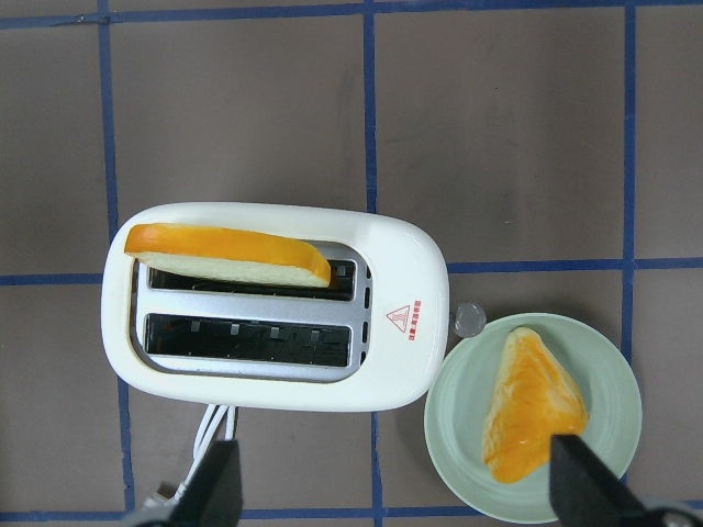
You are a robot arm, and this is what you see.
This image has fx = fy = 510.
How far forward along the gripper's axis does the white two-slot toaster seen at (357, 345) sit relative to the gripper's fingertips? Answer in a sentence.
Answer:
Projected onto the approach axis, the distance from the fingertips to the white two-slot toaster comes to 16.4 centimetres.
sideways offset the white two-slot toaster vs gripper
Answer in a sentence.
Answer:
The left/right displacement of the white two-slot toaster relative to the tool tip is 1.0 centimetres to the left.
